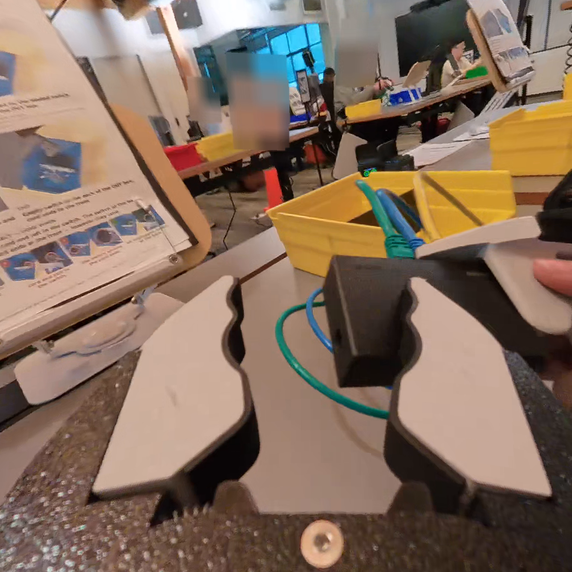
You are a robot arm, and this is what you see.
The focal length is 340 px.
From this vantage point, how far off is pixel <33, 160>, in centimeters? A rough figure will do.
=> Depth: 44 cm.
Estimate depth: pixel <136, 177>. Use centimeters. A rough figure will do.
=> Looks like 48 cm.
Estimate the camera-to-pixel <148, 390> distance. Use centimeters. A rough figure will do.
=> Pixel <148, 390> sits about 8 cm away.
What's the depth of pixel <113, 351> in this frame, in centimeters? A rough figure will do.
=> Pixel <113, 351> sits about 50 cm away.
